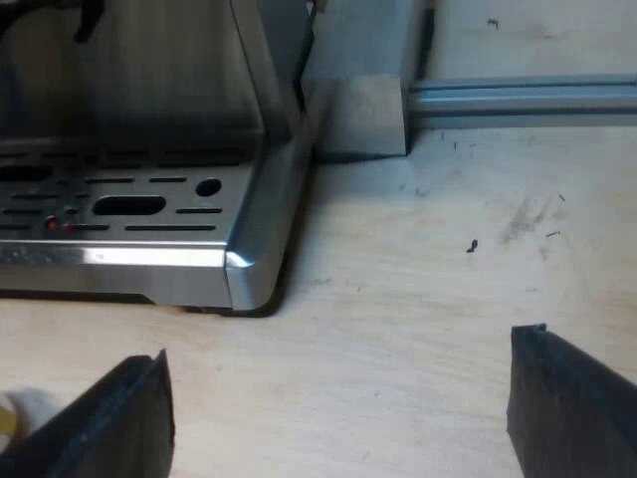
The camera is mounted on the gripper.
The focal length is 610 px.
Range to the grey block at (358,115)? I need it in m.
0.481

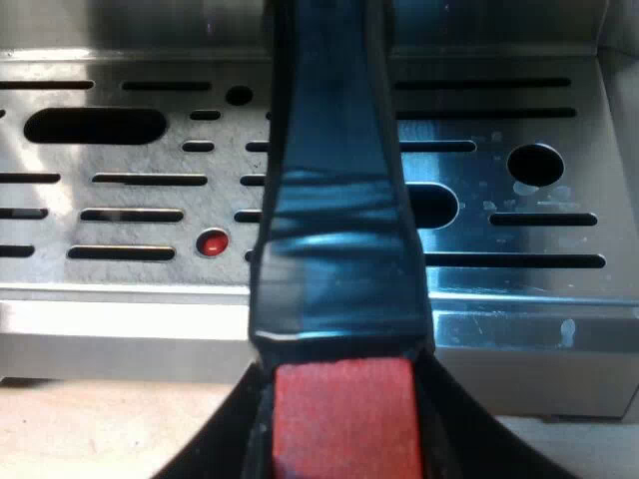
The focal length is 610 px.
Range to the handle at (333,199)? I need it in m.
0.095

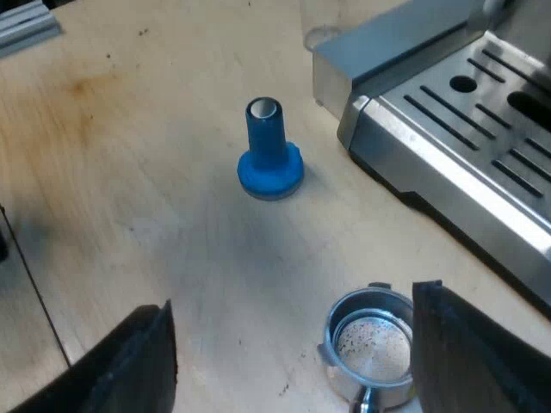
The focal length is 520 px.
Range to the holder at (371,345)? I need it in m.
0.317

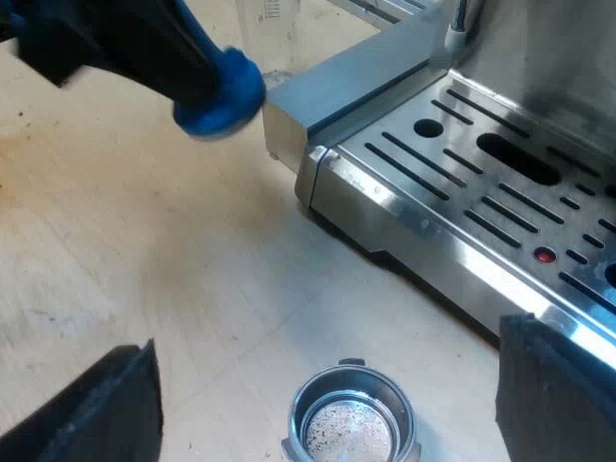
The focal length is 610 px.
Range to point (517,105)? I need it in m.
0.404

